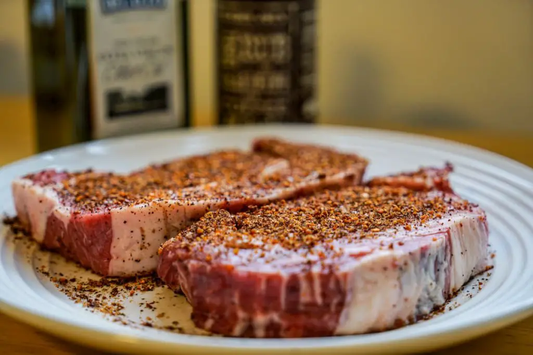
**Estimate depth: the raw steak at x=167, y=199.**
52.4 centimeters

